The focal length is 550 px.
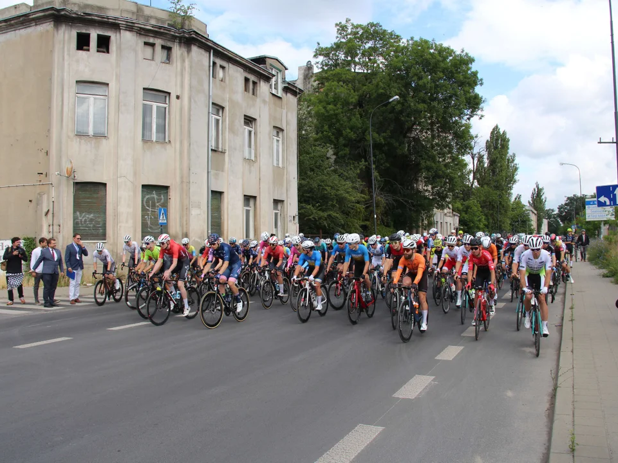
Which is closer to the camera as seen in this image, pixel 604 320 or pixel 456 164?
pixel 604 320

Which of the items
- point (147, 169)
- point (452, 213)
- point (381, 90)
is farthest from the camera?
point (452, 213)

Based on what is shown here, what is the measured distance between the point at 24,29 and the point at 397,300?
1881cm

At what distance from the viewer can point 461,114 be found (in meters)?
37.0

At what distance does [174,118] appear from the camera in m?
22.5

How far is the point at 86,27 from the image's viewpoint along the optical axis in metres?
20.6

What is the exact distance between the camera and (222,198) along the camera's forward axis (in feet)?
82.3

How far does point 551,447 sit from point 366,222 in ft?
109

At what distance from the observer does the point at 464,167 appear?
129 feet

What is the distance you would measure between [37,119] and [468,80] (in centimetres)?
2708

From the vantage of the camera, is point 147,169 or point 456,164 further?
point 456,164

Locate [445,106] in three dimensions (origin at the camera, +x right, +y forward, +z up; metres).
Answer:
(9.29, 37.19, 8.50)

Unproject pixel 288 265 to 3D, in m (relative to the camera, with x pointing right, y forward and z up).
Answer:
(-0.58, 15.24, -0.94)

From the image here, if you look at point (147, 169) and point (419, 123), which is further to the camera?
point (419, 123)

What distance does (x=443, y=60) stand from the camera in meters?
36.4

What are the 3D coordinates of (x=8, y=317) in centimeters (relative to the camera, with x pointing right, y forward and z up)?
(-662, 1209, -189)

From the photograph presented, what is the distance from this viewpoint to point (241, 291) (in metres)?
11.3

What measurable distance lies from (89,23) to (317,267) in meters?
14.8

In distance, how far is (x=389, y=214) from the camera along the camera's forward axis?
1674 inches

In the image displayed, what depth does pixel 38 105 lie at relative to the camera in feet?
66.8

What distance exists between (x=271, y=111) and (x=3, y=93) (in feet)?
41.3

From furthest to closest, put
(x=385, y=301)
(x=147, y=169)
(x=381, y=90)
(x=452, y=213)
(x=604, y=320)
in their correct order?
(x=452, y=213)
(x=381, y=90)
(x=147, y=169)
(x=385, y=301)
(x=604, y=320)

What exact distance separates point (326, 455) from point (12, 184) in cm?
2020
